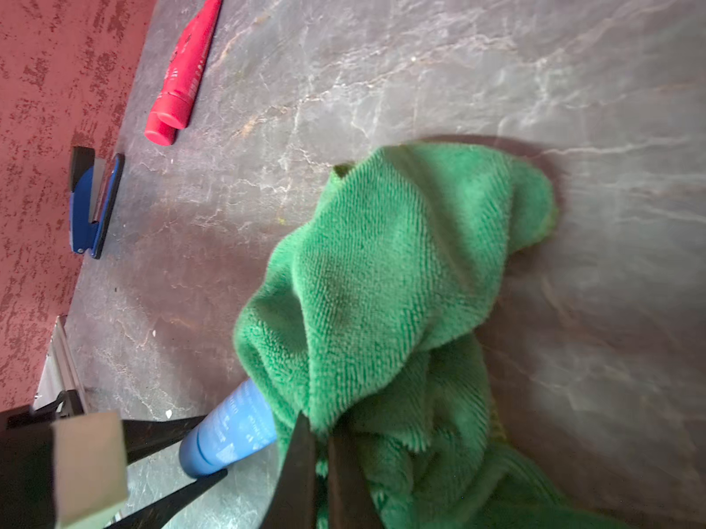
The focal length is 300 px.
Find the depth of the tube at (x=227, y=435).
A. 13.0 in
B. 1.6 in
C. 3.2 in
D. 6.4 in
D
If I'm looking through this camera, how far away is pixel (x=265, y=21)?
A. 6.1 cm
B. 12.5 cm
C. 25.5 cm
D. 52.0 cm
C
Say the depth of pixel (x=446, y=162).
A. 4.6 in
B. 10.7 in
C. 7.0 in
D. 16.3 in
A
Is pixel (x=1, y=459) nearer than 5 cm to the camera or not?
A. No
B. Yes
A
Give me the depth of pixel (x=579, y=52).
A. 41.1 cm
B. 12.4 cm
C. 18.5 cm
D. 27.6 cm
B
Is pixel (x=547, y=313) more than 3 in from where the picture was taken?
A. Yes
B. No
A
